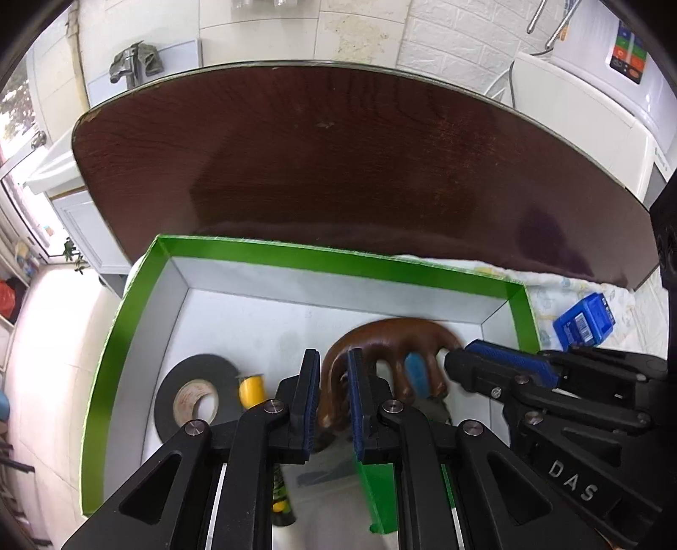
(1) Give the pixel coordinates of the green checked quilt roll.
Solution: I can't find the green checked quilt roll in this picture.
(2) Any green-rimmed cardboard box in view?
Solution: yes
(3) how far is it the black tape roll at (194, 393) to the surface at (271, 421)
Solution: I get 11.0 centimeters.
(4) Distance of the dark wooden tabletop at (338, 149) from the lens?
Solution: That's 13.9 centimeters.
(5) Give me the range from the camera to the surface at (245, 312).
Solution: The surface at (245, 312) sits about 20.0 centimeters away.
